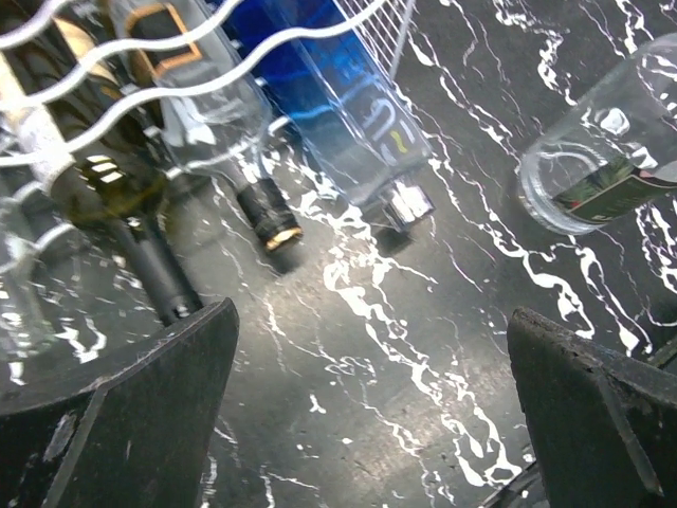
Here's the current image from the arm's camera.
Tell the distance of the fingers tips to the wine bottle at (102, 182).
The wine bottle at (102, 182) is 0.234m away.

